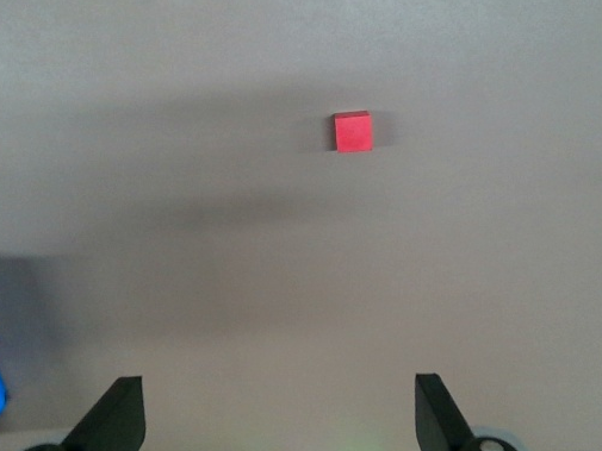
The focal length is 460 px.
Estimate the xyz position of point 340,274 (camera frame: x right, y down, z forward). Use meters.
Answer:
(0.047, 0.058, 0.552)

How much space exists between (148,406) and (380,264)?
1.242 feet

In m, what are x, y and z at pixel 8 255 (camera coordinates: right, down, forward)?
(-0.354, 0.036, 0.562)

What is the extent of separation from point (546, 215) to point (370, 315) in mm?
235

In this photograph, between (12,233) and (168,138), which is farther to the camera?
(12,233)

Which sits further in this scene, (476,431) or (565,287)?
(476,431)

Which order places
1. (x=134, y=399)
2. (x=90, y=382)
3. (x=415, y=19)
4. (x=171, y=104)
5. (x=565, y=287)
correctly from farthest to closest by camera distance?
(x=90, y=382) > (x=565, y=287) > (x=171, y=104) > (x=415, y=19) > (x=134, y=399)

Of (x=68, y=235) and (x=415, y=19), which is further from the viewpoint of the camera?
(x=68, y=235)

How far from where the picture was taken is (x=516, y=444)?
25.20 inches

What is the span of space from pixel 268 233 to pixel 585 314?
401 millimetres

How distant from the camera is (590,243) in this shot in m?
0.523

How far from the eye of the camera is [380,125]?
1.594 ft

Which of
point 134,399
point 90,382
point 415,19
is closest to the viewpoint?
point 134,399

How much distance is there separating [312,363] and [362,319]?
92 millimetres

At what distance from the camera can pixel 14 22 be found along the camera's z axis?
0.463 meters

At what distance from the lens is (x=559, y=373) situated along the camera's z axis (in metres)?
0.592

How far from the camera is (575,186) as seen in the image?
0.499m

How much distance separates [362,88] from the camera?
0.473 m

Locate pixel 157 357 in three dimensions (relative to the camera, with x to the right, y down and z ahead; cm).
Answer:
(-18.7, 17.3, 60.9)

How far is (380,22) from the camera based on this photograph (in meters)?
0.448

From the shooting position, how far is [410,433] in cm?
64.0

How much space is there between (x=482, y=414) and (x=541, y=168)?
1.132ft

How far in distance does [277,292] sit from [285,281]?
0.018 metres
